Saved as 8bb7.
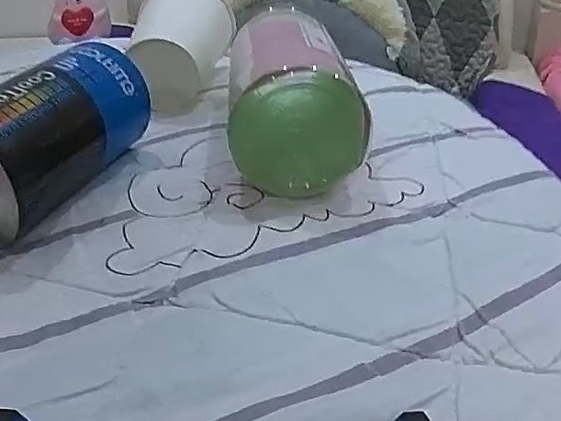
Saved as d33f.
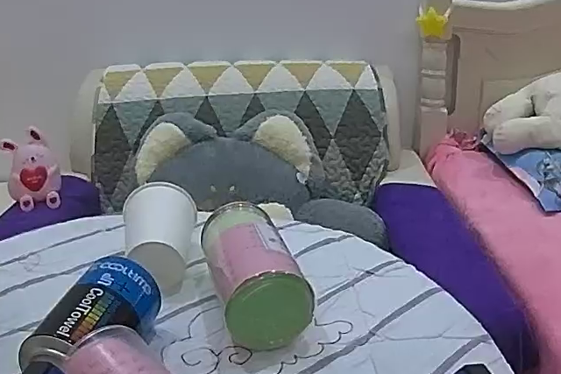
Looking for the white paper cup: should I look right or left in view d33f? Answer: left
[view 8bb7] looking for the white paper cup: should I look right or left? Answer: left
